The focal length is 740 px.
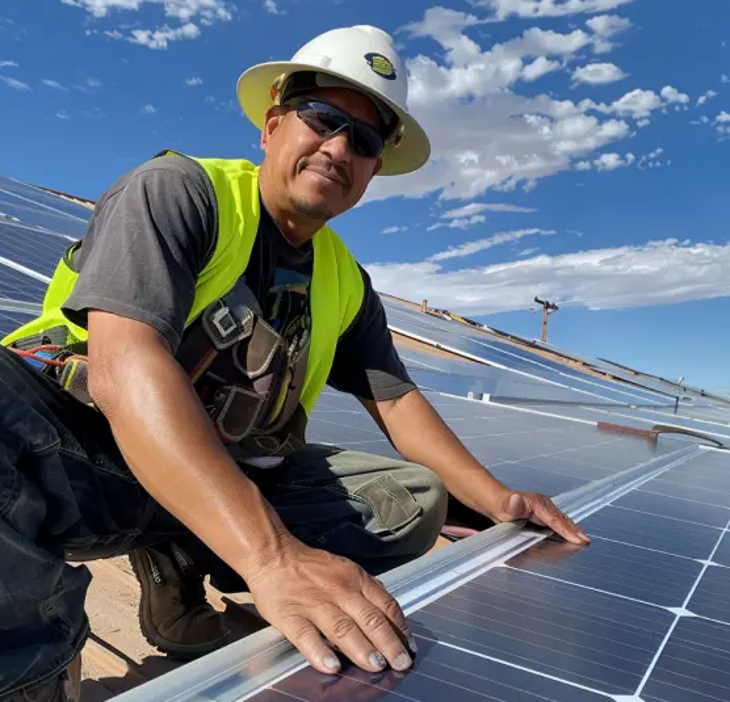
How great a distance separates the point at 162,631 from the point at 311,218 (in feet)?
5.29

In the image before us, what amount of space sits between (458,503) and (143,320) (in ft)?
5.55

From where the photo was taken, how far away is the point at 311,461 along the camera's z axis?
311 cm

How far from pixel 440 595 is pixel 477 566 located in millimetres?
279

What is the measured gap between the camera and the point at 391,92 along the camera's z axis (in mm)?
2769

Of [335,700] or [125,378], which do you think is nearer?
[335,700]

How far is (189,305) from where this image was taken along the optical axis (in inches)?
82.9

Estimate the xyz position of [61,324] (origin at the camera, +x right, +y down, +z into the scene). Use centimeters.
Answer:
(-101, -9, 246)

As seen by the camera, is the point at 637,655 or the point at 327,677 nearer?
the point at 327,677

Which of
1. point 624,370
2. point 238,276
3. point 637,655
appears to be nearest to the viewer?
point 637,655

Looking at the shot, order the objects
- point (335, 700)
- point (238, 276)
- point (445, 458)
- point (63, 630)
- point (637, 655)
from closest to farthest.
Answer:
1. point (335, 700)
2. point (637, 655)
3. point (63, 630)
4. point (238, 276)
5. point (445, 458)

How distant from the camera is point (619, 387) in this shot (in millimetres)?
14995

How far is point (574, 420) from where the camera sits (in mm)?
6974

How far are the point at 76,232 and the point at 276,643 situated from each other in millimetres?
12230

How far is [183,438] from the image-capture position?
1.73 m

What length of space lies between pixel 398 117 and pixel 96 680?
91.0 inches

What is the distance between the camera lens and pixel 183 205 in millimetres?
2180

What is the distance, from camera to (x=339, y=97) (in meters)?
2.72

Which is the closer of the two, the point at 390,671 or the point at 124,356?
the point at 390,671

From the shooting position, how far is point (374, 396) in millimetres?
3238

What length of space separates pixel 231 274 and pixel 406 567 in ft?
3.64

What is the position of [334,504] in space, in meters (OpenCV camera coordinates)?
(-0.12, 0.60, 2.87)

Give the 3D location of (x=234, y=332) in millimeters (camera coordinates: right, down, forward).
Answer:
(-430, -60, 2442)
